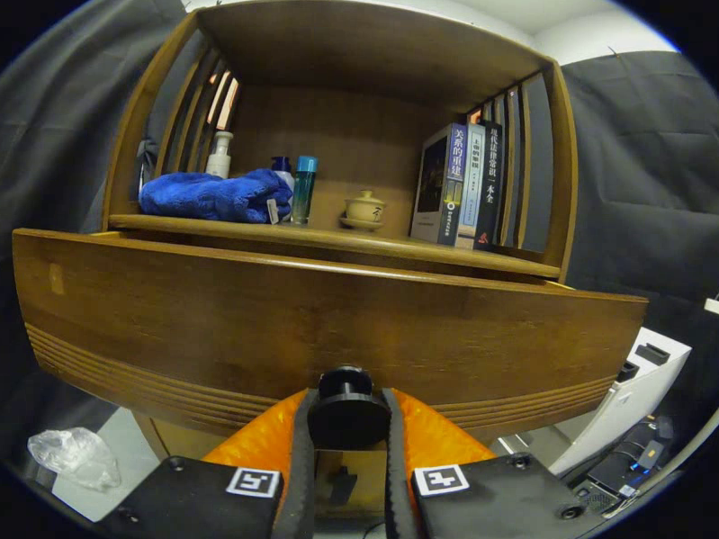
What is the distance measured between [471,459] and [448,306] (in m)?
0.09

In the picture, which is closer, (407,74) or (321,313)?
(321,313)

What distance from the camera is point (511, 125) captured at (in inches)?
16.50

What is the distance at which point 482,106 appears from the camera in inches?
20.23

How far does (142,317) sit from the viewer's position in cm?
12.9

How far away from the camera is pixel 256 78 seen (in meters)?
0.50

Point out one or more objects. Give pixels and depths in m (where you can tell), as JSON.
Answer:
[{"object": "crumpled clear plastic bag", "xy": [75, 454]}, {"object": "small lidded ceramic cup", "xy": [364, 209], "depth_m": 0.537}, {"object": "wooden countertop", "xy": [389, 246], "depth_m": 0.281}, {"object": "blue towel", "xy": [212, 195], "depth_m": 0.281}, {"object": "blue-capped bottle", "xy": [305, 188], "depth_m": 0.523}, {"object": "white pump bottle", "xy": [221, 155], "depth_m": 0.468}]

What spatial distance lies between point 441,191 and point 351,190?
0.714ft

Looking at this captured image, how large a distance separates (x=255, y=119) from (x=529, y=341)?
68.2 cm

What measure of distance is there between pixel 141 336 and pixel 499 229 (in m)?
0.51

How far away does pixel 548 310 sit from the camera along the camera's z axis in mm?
156

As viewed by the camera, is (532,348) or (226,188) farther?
(226,188)

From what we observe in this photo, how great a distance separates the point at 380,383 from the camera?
0.15 meters

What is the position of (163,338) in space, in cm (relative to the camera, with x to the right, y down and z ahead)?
(-10.9, 4.4, 13.3)

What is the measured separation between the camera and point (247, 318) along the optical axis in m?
0.14

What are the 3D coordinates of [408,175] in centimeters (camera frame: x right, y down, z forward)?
(11.2, -24.0, 62.5)

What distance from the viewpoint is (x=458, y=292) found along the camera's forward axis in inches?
5.69

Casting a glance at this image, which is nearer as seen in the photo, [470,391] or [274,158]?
[470,391]
